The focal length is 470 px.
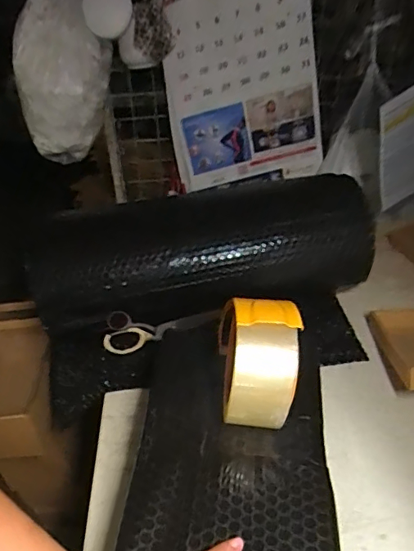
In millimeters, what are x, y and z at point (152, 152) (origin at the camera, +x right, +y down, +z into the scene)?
(-139, -294, 1227)

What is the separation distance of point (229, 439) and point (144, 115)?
0.896 m

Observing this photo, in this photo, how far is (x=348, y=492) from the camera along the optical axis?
525 mm

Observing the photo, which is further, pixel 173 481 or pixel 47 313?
pixel 47 313

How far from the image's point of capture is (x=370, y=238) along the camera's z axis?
0.727 meters

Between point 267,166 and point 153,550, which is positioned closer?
point 153,550

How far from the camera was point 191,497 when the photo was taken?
1.259 feet

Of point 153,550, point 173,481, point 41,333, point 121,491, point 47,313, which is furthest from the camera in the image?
point 41,333

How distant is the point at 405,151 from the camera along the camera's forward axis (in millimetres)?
932

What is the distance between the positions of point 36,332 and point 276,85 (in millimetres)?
773

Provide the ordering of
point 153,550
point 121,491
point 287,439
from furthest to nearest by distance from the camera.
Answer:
point 121,491 → point 287,439 → point 153,550

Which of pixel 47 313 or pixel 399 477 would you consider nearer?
pixel 399 477

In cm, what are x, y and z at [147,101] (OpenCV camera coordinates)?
(-13.7, -37.7, 112.2)

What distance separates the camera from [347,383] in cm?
66.2

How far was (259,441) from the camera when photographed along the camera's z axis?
438mm

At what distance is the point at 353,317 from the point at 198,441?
0.437 metres

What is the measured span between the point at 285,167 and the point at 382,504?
841 mm

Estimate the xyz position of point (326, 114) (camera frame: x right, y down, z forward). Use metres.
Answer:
(0.265, -0.354, 1.184)

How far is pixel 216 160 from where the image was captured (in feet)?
3.948

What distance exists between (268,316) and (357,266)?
14.37 inches

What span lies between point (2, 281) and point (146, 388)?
151.1 cm

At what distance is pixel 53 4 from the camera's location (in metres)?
0.950

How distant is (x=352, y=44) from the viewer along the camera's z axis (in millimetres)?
1066
